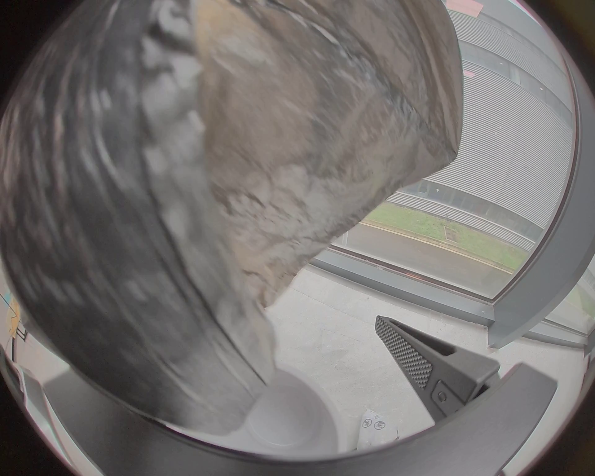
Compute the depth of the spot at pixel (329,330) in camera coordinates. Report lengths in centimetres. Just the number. 42
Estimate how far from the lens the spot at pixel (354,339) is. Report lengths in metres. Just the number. 0.39
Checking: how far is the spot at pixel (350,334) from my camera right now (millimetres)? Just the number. 401
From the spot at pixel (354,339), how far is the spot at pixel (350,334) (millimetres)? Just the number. 19
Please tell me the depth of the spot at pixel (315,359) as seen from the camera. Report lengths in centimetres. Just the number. 36
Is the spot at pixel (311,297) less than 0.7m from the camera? yep
